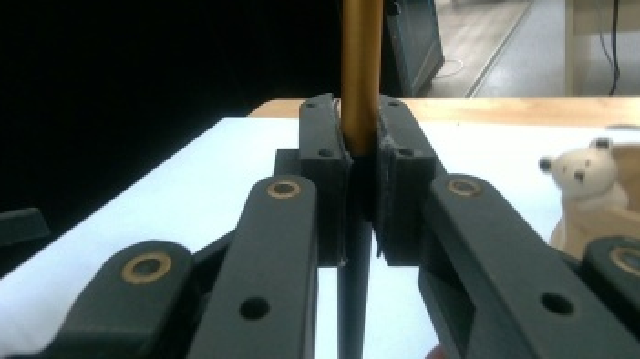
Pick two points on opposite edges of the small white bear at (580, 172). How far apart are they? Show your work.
Real span ~ 3.1 cm
Endpoints: (573, 150), (592, 209)
Span in pixels = sqrt((592 - 573)**2 + (209 - 150)**2) = 62 px
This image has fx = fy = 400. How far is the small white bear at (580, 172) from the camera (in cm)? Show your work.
Depth = focal length * real span / span in pixels = 400 * 3.1 / 62 = 20.0 cm
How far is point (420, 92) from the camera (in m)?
1.91
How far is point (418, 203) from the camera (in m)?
0.08
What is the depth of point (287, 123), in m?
0.58
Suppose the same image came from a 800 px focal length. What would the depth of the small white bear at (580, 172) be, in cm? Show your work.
Depth = focal length * real span / span in pixels = 800 * 3.1 / 62 = 40.0 cm
